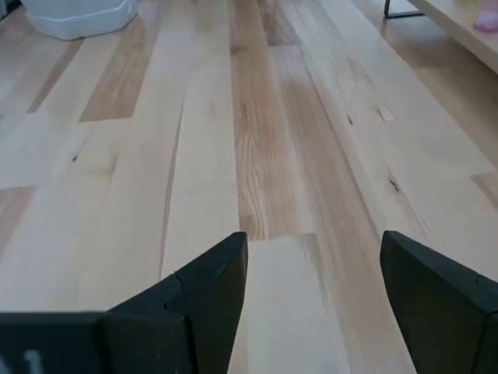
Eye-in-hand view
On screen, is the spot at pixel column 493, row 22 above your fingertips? yes
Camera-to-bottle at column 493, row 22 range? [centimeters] 27.0
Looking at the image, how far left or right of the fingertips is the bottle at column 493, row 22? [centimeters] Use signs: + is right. +15.7
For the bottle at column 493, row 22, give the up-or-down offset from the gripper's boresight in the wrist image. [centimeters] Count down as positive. -8.7
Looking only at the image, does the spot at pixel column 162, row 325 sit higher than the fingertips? no
